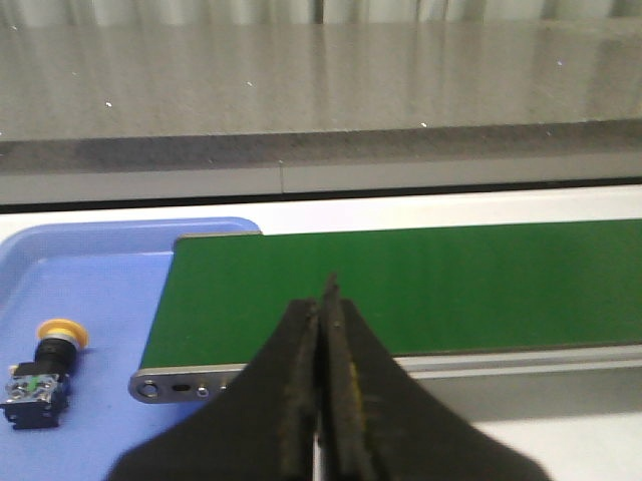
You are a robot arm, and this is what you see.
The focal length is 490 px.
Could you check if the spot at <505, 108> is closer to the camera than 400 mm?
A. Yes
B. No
B
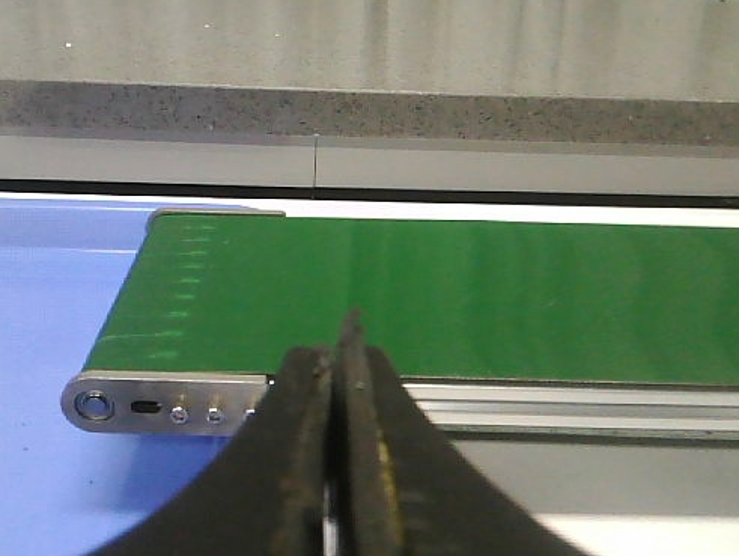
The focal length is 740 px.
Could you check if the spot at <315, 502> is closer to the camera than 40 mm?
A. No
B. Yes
A
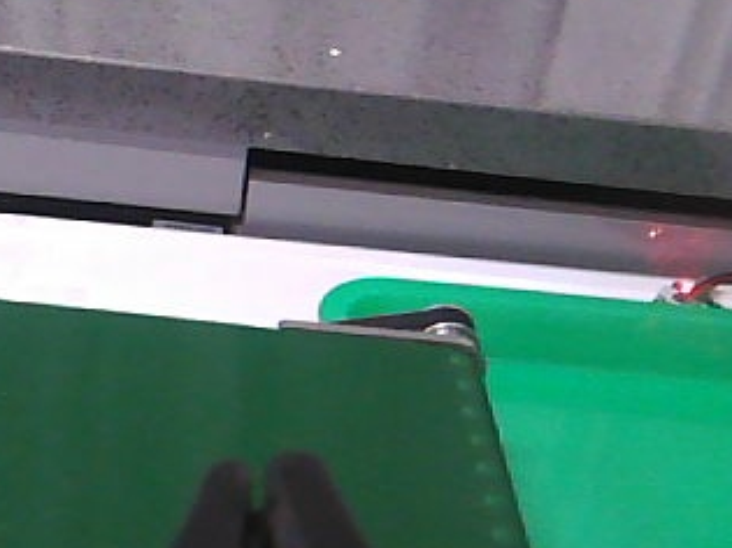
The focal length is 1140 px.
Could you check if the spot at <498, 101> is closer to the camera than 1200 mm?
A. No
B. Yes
B
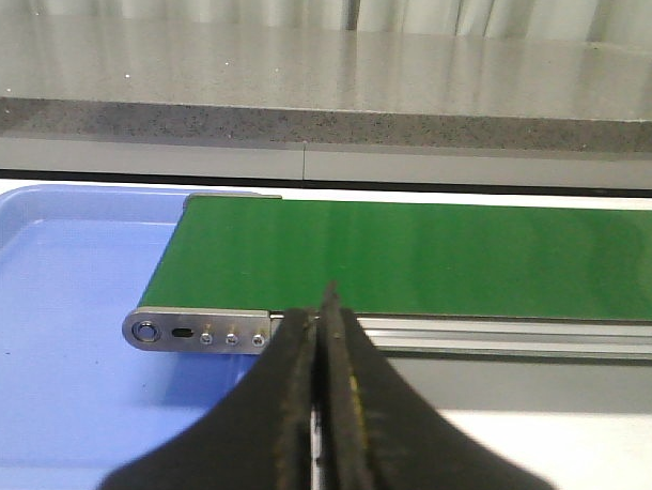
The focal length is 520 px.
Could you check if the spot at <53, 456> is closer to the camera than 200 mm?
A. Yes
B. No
B
